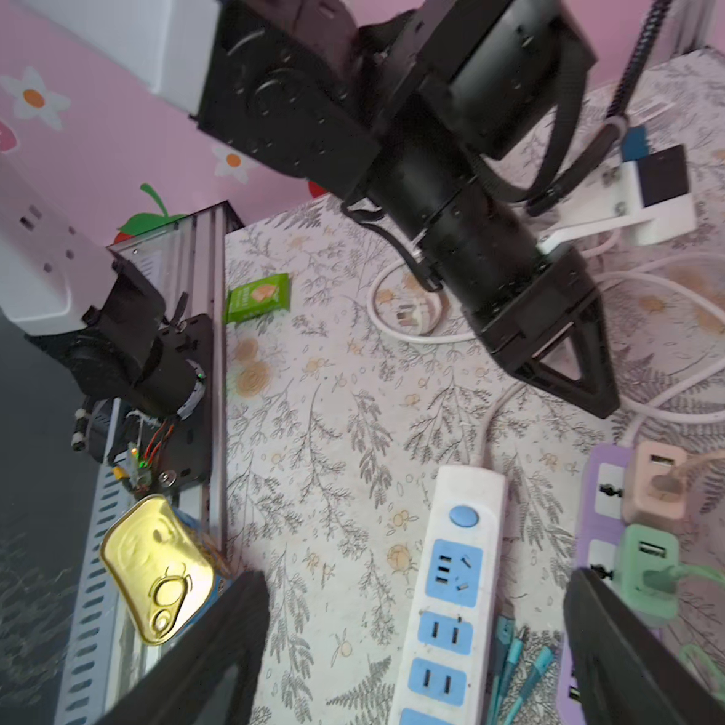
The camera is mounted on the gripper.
Question: how far r the fingers from the green plug at <648, 570>
Answer: That's about 17.8 cm.

Question: how far r the fingers from the white power strip
Answer: That's about 20.2 cm.

Question: how far r the fingers from the loose white plug at <411, 316>
Answer: That's about 34.1 cm.

Question: how far r the fingers from the pink plug at <654, 487>
Answer: That's about 19.5 cm.

